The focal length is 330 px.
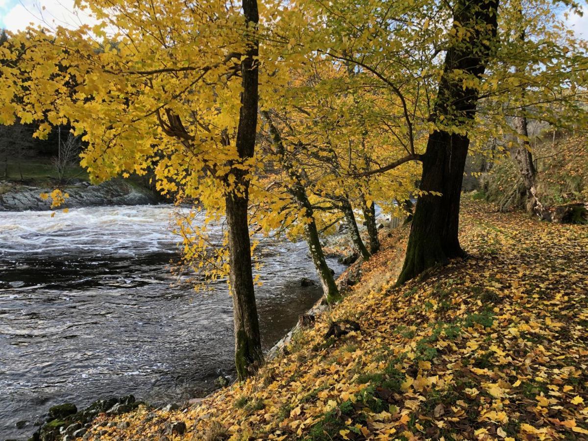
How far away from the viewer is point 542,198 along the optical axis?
1312 centimetres

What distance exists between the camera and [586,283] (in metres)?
5.36

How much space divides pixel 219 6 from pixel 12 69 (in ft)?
8.29

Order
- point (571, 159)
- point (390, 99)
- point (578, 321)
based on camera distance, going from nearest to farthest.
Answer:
point (578, 321) → point (390, 99) → point (571, 159)

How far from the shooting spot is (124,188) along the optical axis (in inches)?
1423

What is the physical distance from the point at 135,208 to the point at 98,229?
31.9 feet

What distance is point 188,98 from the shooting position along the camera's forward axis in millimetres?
4625

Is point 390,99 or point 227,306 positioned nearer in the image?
point 390,99

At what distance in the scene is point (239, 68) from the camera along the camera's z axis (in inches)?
202

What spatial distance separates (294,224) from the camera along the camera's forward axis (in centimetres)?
1057

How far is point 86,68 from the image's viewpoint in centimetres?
347

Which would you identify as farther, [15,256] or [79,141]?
[79,141]

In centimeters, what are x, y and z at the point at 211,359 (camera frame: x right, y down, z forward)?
(-223, 374, 895)

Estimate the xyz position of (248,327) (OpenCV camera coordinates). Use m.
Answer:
(-0.84, 1.97, 6.14)

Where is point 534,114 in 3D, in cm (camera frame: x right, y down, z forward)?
(349, -154, 481)

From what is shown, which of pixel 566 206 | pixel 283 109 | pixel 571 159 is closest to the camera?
pixel 283 109

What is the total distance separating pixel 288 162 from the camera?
8047 millimetres

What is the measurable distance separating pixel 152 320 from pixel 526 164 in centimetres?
1488

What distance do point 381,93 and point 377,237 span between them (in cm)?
893

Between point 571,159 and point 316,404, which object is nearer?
point 316,404

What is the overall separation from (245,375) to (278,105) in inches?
191

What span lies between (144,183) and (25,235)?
21.5m

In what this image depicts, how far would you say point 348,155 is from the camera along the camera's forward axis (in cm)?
883
